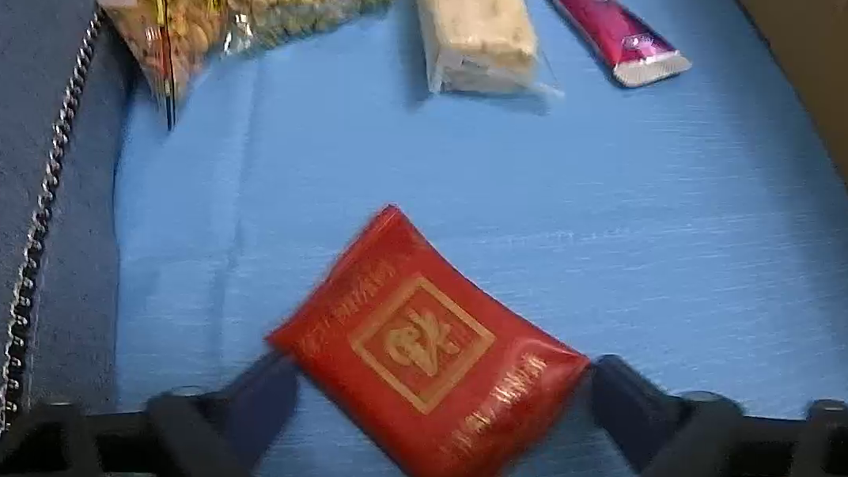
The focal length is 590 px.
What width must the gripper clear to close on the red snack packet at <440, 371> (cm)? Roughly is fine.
Around 5 cm across.
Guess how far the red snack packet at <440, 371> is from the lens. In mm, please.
It's about 144 mm away.
